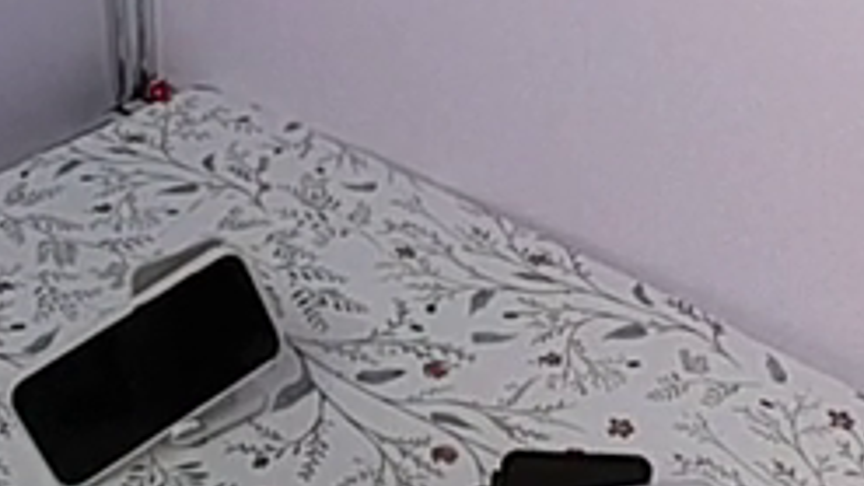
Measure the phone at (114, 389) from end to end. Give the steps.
True span: about 14.6 cm
Edge pixels: (33, 443), (261, 293)
Span in pixels = sqrt((261 - 33)^2 + (443 - 293)^2) = 273 px
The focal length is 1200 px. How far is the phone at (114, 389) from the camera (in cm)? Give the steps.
Distance = focal length * true span / span in pixels = 1200 * 14.6 / 273 = 64.2 cm
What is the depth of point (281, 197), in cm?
88.0
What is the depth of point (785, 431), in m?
0.67
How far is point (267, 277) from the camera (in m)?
0.80
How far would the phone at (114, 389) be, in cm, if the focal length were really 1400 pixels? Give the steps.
Distance = focal length * true span / span in pixels = 1400 * 14.6 / 273 = 74.9 cm
